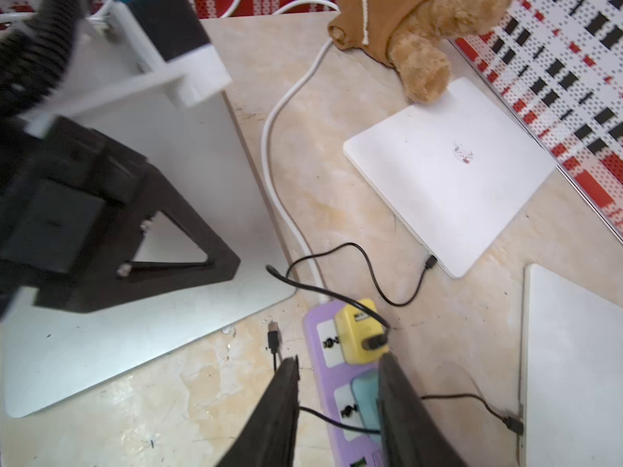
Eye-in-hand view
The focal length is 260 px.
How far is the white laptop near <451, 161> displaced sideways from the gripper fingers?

I'd say 16.4 cm to the right.

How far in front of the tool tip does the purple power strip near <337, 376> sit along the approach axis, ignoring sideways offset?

Estimated 8.1 cm.

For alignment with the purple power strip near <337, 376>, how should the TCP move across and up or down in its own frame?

The gripper should go 0.1 cm to the right and 11.1 cm down.

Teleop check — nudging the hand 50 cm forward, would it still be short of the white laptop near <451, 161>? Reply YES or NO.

NO.

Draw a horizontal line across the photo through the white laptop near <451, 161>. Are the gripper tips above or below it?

The gripper tips appear below the white laptop near <451, 161> in the photo.

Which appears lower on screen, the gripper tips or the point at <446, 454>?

In the image, the point at <446, 454> appears lower than the gripper tips.

